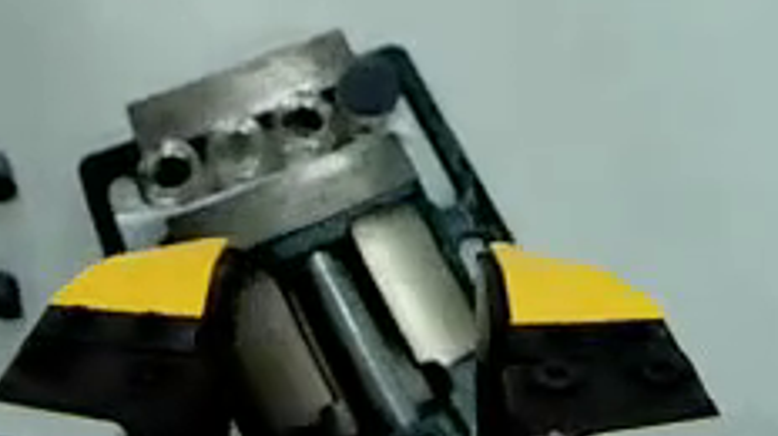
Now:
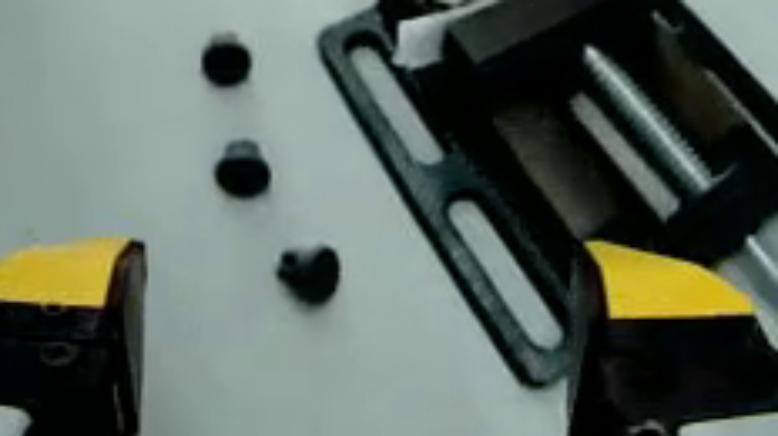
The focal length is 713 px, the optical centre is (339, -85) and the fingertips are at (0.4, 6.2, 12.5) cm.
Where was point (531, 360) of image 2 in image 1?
out of view
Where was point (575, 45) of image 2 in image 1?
[304, 251]
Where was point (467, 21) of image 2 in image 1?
[189, 217]
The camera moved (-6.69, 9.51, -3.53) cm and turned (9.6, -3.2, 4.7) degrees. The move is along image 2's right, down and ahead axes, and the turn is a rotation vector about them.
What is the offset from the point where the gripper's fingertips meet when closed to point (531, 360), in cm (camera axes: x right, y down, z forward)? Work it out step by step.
Same point in image 1: out of view, so can't triangulate
Depth ≈ 17.1 cm
Right of the camera ≈ 5.5 cm
Down from the camera ≈ 12.8 cm
Offset = (right, down, depth) - fingertips = (5.5, 12.8, 17.1) - (0.4, 6.2, 12.5) = (5.1, 6.6, 4.6) cm
Would the fingertips close on that exact spot? no
